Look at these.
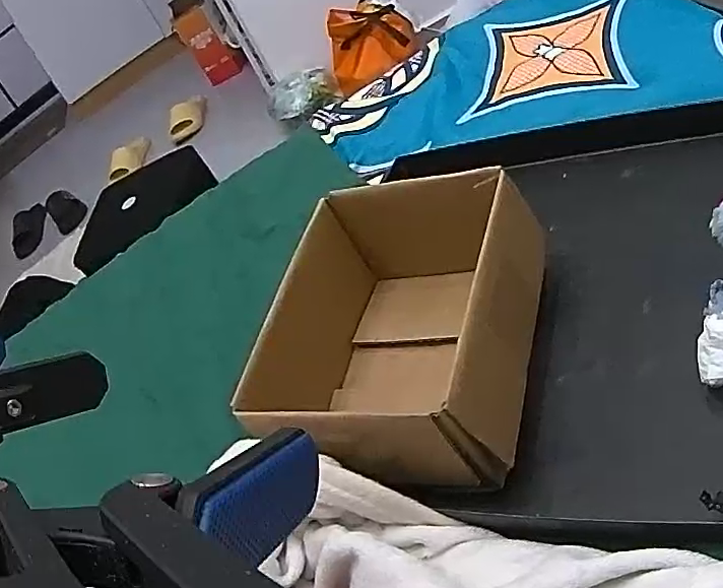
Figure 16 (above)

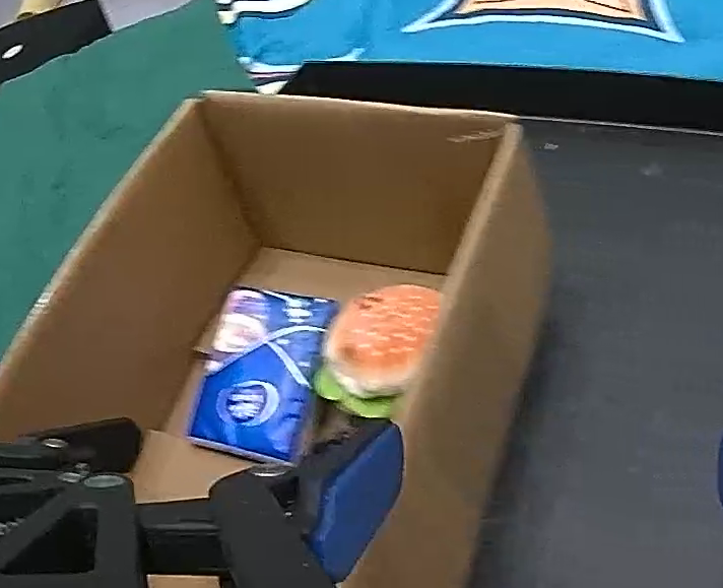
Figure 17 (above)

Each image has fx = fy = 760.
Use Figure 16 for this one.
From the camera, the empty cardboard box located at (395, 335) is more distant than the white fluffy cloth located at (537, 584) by 222 millimeters.
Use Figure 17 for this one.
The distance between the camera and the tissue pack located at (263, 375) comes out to 307 millimeters.
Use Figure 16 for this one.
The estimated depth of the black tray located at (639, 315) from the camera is 488 millimeters.
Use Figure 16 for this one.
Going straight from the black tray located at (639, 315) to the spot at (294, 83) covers 1365 millimeters.
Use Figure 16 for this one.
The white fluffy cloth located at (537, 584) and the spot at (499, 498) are 103 millimeters apart.
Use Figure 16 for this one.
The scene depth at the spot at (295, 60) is 1780 millimeters.
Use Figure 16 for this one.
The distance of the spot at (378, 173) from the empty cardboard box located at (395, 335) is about 244 millimeters.
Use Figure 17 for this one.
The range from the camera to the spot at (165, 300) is 328 millimeters.
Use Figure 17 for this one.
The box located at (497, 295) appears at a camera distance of 250 millimeters.
